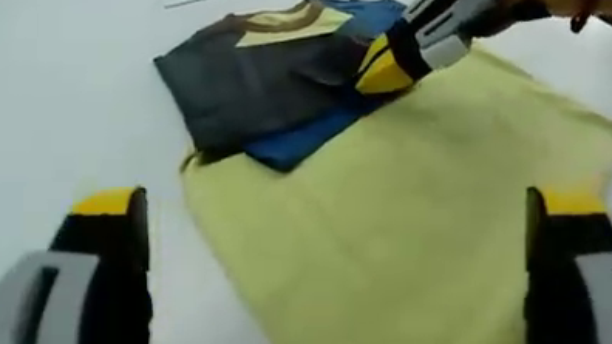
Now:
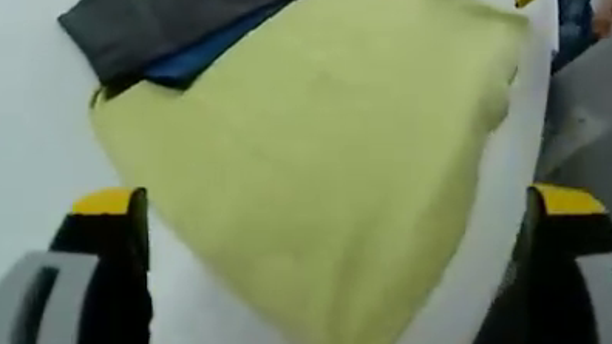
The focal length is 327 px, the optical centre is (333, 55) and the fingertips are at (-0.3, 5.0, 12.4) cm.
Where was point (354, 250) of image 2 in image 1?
out of view
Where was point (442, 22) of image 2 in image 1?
[542, 125]
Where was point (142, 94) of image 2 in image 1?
[239, 169]
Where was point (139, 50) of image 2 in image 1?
[243, 120]
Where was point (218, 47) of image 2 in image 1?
[327, 131]
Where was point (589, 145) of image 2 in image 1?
out of view
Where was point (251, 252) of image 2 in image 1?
out of view
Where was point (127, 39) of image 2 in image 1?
[230, 105]
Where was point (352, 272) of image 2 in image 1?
out of view
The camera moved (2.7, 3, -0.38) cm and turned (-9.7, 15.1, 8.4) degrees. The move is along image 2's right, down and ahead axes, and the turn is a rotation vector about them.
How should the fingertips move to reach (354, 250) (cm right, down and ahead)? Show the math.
Match in image 1: out of view, so can't triangulate
Depth by eye ≈ 14.7 cm
Right of the camera ≈ 1.1 cm
Down from the camera ≈ 10.1 cm
From the fingertips = (right, down, depth) − fingertips = (1.1, 10.1, 14.7) − (-0.3, 5.0, 12.4) = (1.4, 5.1, 2.3) cm
Is that point where the fingertips would close? no
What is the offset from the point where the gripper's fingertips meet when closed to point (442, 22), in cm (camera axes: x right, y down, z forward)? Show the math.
Match in image 1: (542, 125)
Lens distortion: too large to triangulate
Depth by eye ≈ 32.1 cm
Right of the camera ≈ 11.2 cm
Down from the camera ≈ -3.4 cm
From the fingertips = (right, down, depth) − fingertips = (11.2, -3.4, 32.1) − (-0.3, 5.0, 12.4) = (11.5, -8.4, 19.7) cm
Is that point where the fingertips would close? no
